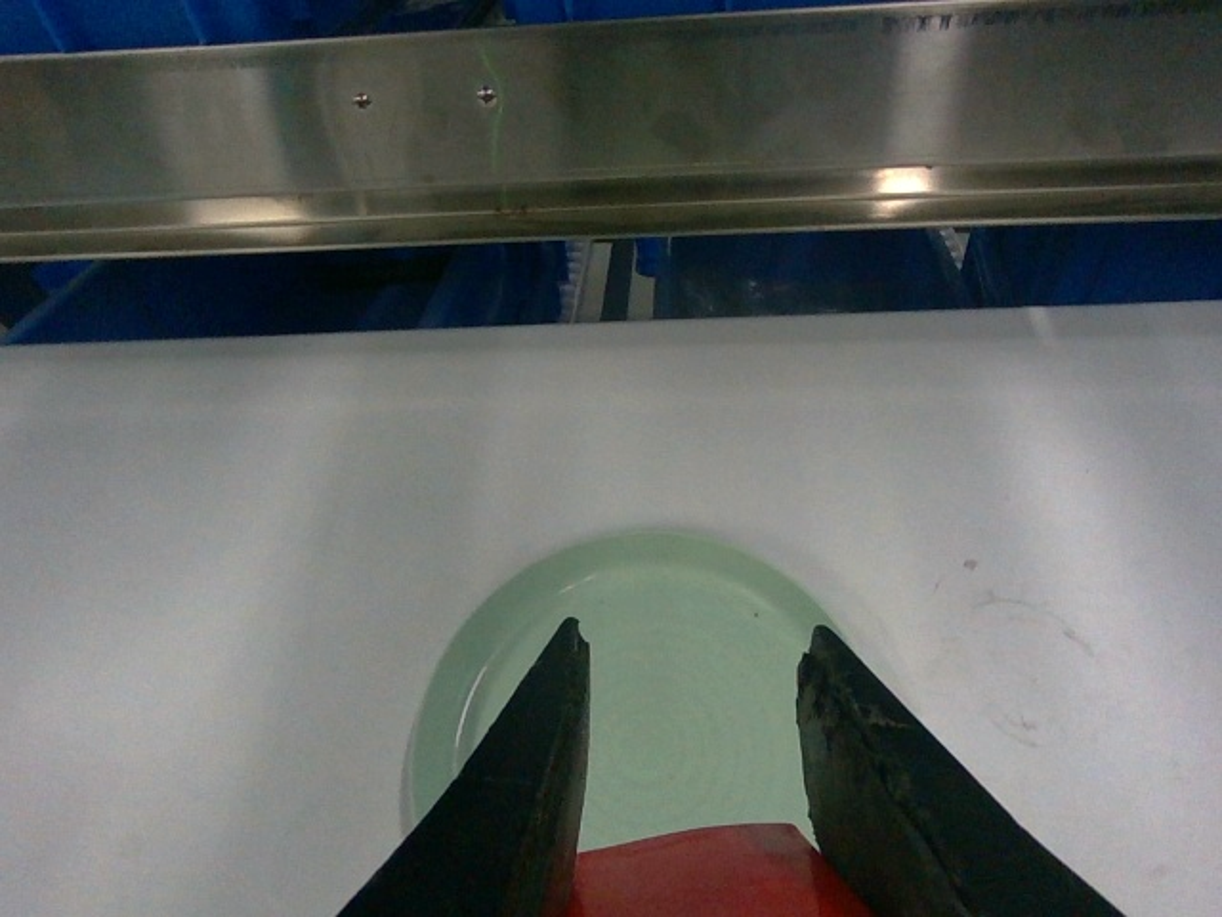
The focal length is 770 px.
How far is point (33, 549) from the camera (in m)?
0.40
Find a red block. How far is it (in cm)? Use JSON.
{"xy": [699, 874], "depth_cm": 8.2}
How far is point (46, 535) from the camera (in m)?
0.41
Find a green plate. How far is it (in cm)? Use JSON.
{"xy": [659, 671], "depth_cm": 32.9}
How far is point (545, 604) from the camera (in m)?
0.35
